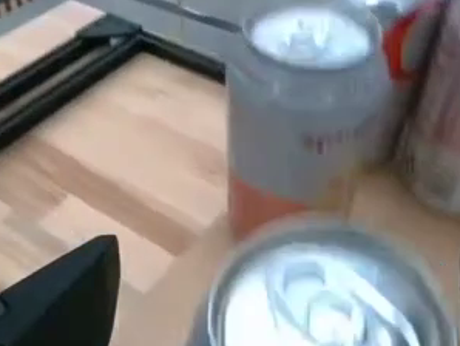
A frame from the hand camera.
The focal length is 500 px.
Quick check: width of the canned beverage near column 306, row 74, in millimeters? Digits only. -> 60
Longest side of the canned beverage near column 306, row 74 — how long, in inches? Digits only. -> 3.4
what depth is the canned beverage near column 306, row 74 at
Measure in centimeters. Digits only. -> 17.8
